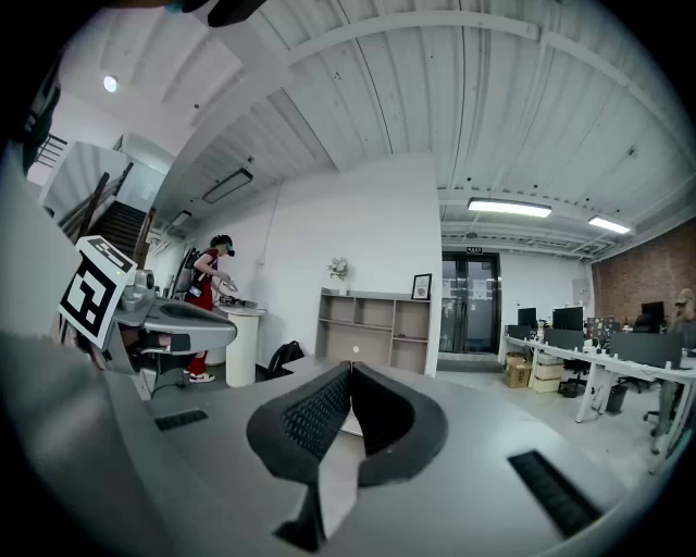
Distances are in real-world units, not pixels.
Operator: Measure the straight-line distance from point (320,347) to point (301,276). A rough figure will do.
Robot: 29 inches
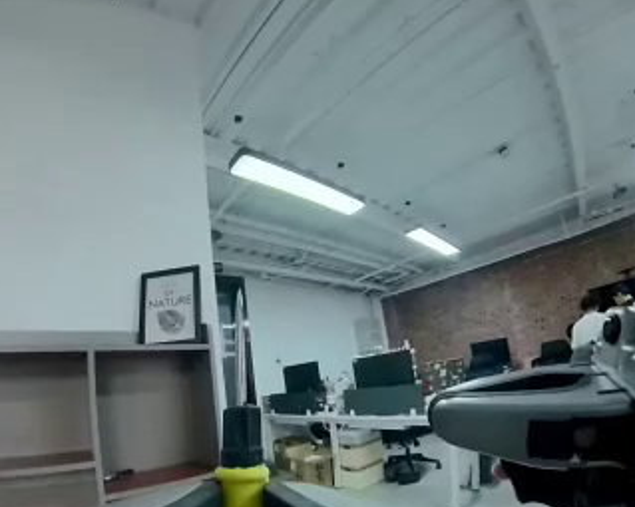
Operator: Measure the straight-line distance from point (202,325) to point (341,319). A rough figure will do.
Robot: 191 inches
